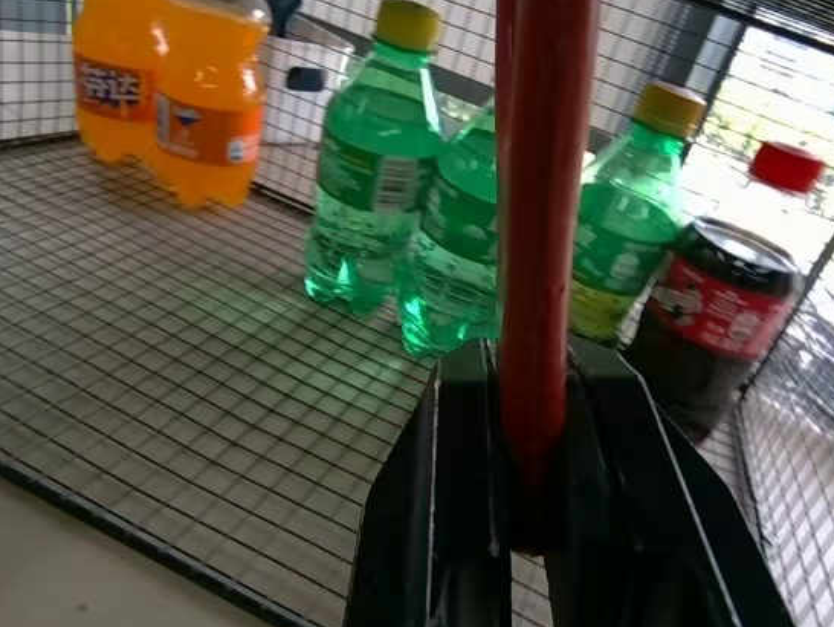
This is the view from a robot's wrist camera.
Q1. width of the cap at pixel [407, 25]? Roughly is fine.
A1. 30 millimetres

